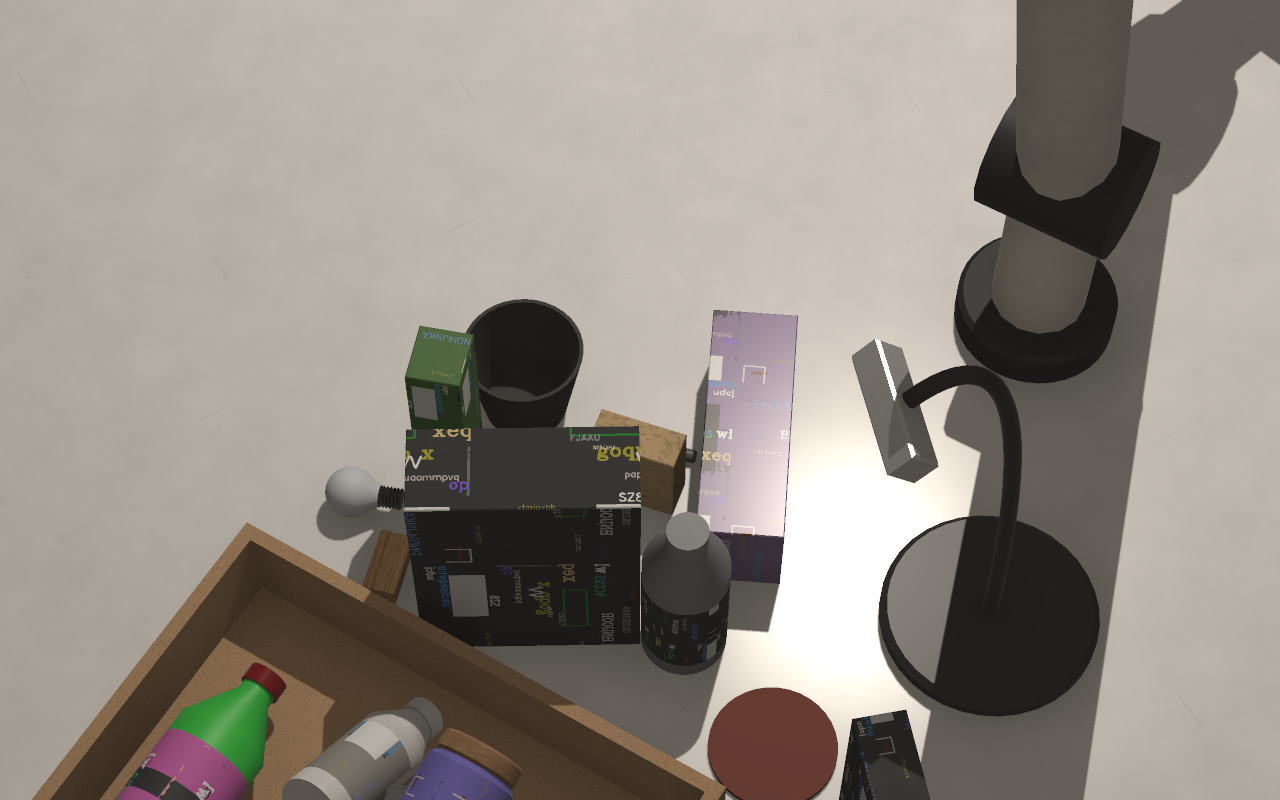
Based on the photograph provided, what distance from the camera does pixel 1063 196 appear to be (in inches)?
75.32

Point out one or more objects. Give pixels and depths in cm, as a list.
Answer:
- box (526,533): 182.9 cm
- jar (463,771): 179.0 cm

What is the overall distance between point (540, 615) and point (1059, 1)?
1.953 feet

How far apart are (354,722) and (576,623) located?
6.89 inches

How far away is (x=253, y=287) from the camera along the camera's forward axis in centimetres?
214.1

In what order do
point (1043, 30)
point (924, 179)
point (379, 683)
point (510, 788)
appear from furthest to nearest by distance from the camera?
point (924, 179) > point (379, 683) > point (510, 788) > point (1043, 30)

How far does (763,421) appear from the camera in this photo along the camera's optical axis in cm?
199.2

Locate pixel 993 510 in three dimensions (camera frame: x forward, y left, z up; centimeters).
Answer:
(203.6, -26.8, -8.4)

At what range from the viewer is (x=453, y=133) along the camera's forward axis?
7.289 ft

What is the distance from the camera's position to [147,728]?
1.925 meters

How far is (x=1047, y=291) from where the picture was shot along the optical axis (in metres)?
2.029

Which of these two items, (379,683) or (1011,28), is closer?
(379,683)

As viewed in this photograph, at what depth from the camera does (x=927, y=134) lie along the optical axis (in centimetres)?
222.3

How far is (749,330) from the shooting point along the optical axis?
2034 millimetres

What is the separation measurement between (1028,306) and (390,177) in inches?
20.97

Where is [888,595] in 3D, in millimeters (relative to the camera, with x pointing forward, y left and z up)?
(1977, -183, -144)

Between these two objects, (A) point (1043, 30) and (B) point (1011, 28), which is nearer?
(A) point (1043, 30)

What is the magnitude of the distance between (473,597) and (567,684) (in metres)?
0.107
